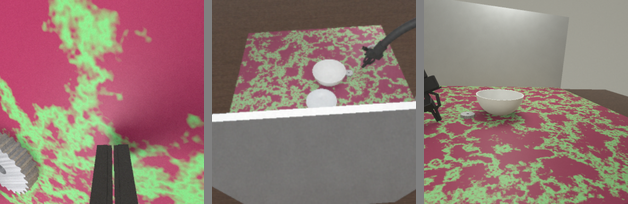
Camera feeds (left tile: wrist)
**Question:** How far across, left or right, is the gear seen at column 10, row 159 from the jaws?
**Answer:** left by 7.3 cm

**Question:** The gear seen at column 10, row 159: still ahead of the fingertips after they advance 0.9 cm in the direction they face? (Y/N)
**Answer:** Y

